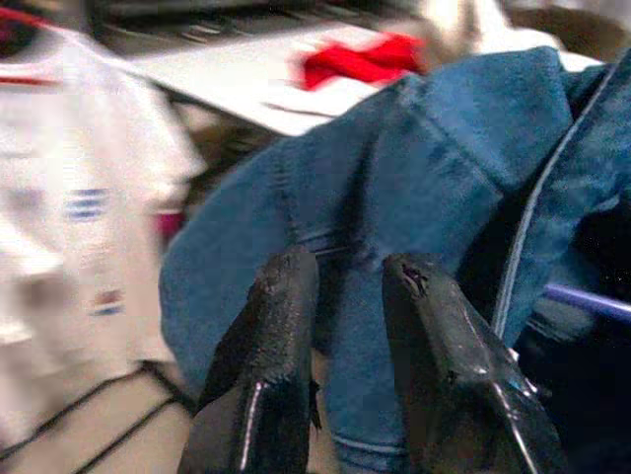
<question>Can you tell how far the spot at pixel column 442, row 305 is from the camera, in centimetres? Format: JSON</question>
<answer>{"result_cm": 7.1}</answer>
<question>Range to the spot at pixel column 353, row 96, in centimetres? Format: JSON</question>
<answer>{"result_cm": 53.4}</answer>
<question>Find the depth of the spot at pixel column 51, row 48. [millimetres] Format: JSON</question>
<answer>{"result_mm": 458}</answer>
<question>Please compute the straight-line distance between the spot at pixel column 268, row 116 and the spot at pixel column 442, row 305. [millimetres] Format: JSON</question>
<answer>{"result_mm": 486}</answer>
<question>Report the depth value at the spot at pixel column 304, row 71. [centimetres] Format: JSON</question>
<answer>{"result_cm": 57.7}</answer>
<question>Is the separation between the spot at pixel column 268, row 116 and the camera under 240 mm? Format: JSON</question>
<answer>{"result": false}</answer>
